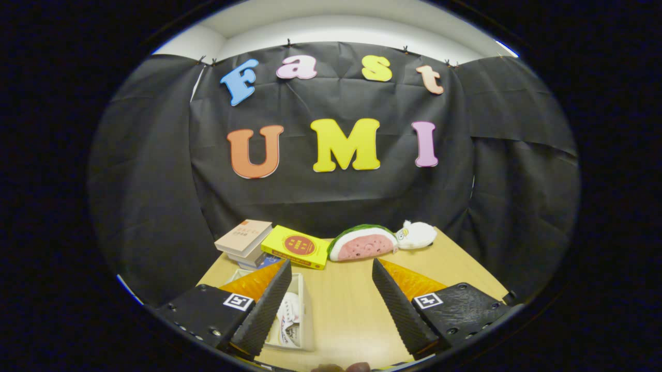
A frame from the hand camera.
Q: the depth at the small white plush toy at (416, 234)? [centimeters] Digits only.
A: 64.1
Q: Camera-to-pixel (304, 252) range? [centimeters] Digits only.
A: 59.0
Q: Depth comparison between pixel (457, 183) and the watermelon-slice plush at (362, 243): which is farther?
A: pixel (457, 183)
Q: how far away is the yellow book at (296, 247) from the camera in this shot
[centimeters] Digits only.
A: 60.5
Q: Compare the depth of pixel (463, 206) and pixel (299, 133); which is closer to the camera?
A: pixel (299, 133)
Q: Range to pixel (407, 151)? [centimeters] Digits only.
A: 84.8
